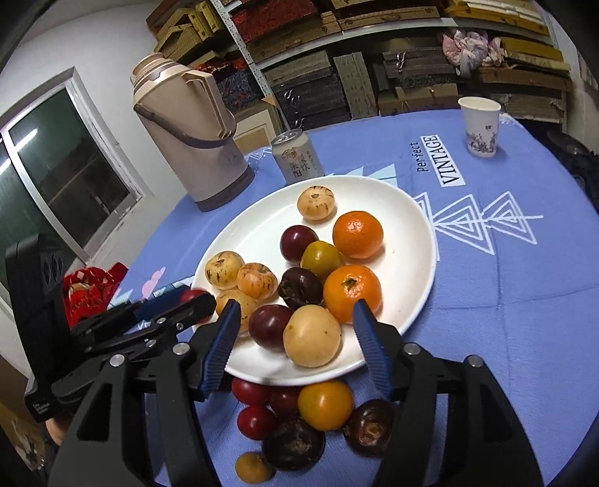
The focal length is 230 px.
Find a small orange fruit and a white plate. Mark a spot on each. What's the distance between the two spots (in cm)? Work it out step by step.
Small orange fruit: at (348, 284), depth ≈ 15.7 cm
White plate: at (404, 269), depth ≈ 18.5 cm
Offset across the image ≈ 5.8 cm
Depth offset = 18.5 - 15.7 = 2.8 cm
Distance = √(offset across the image² + depth offset²) = √(5.8² + 2.8²) = 6.4 cm
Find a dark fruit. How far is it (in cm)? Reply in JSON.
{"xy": [269, 320], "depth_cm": 16.4}
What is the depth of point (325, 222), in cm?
27.6
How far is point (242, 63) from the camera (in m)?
1.140
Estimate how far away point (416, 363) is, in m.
0.066
